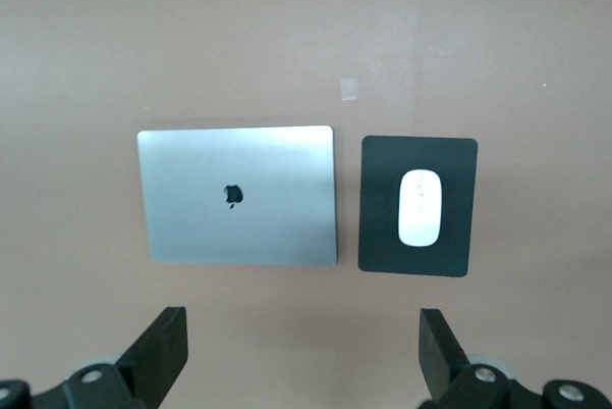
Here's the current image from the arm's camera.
### L/R offset to the mouse @ <420, 197> from the tips? Report lengths in cm. Reply in plain English.
14.2 centimetres to the right, roughly.

### Would the mouse @ <420, 197> remain out ahead of the end effector after it moves 56 centimetres forward? (Y/N)
N

